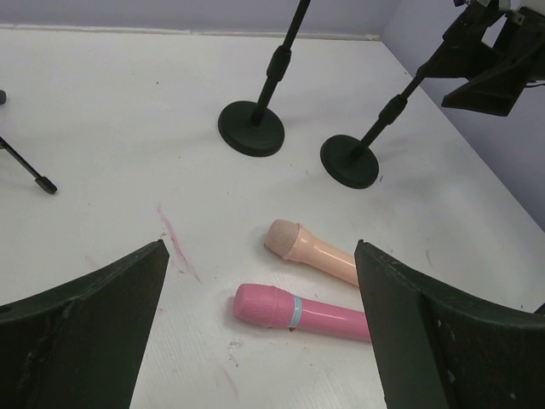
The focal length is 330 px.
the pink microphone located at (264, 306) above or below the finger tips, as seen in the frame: below
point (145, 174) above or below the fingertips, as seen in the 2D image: above
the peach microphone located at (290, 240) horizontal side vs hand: right
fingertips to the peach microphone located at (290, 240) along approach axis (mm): 149
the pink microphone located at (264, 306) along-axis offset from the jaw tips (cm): 6.6
